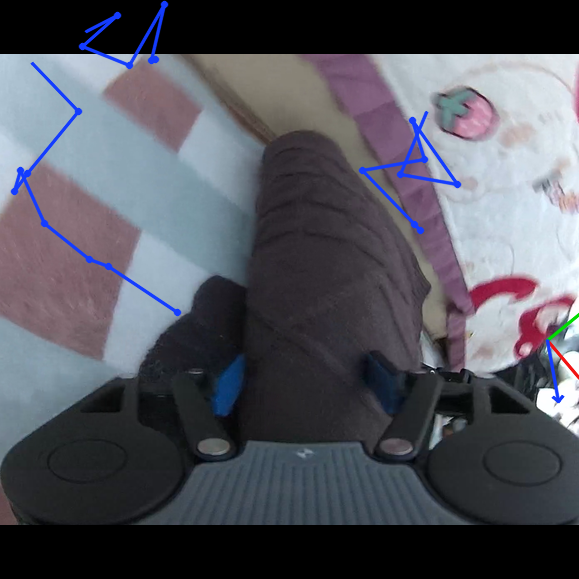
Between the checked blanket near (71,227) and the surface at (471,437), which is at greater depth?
The checked blanket near (71,227).
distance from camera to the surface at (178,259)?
16.0 cm.
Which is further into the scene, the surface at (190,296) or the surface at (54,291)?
The surface at (190,296).
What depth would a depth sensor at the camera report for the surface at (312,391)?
12.6 cm.
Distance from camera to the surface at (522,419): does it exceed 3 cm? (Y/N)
Y.
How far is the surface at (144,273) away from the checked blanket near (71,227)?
4.4 cm.
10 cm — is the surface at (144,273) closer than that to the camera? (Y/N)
N.
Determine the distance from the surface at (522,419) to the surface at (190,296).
15.6 cm.
